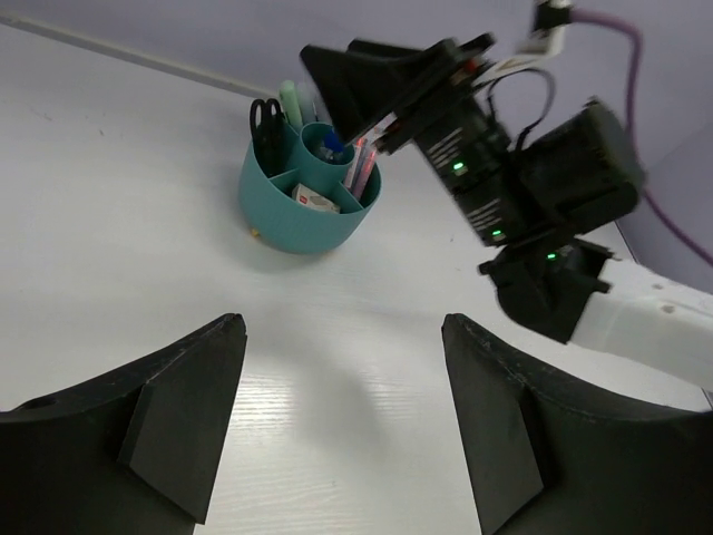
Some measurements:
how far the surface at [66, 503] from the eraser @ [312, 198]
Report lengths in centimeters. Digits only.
40.2

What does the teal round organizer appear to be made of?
Smooth plastic

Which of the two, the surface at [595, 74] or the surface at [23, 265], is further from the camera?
surface at [595, 74]

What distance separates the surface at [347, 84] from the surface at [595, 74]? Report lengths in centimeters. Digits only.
59.5

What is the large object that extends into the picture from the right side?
It is a robotic arm with a gripper.

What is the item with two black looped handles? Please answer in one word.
Scissors

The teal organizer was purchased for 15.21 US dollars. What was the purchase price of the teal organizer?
The teal organizer was purchased for 15.21 US dollars.

